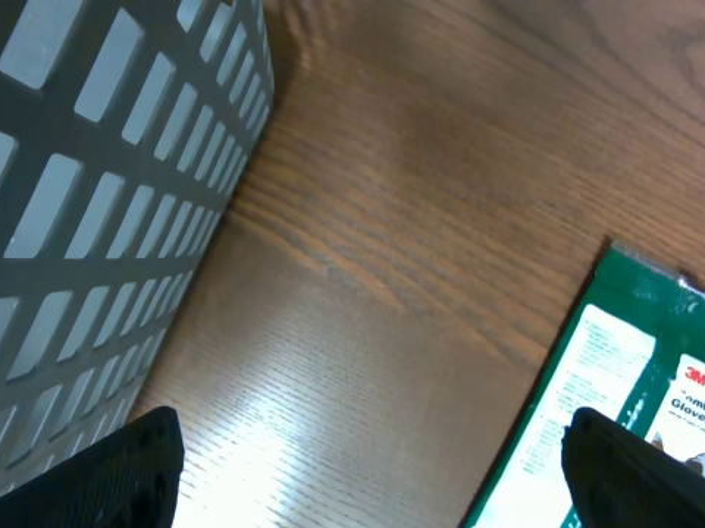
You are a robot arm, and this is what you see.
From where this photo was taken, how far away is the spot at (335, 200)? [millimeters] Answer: 326
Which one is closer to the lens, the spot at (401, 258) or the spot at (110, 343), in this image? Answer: spot at (110, 343)
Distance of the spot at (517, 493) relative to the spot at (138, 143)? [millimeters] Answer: 302
